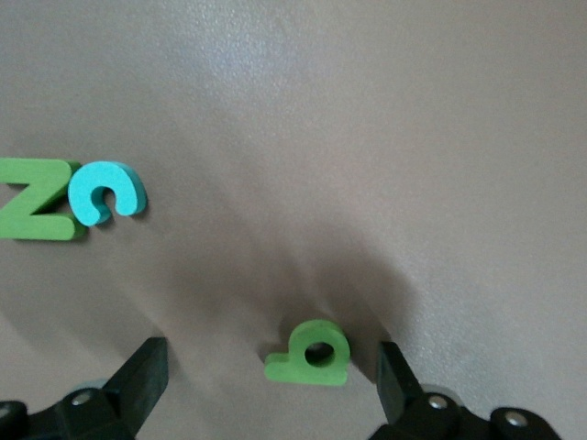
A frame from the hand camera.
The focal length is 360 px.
1. How far away does the point at (434,385) sit from the point where this was shot? Give it in inches. Digits only.
5.8
2. Tell me how far into the scene the point at (337,405) sits, measured from the camera. Give it in inches. Digits only.
5.8
3. Depth of the point at (476,423) from the viewer? Give it in inches. Digits only.
4.0
4. Report the point-to-point distance between the point at (337,405) and the point at (434,385). Give it in inches. Digits only.
1.6
5. what's the real distance the point at (476,423) to the point at (535,104)
Give it in inches. Digits only.
4.5
6. What's the camera's distance to the point at (138,71)? Give it in inches. Digits only.
5.1
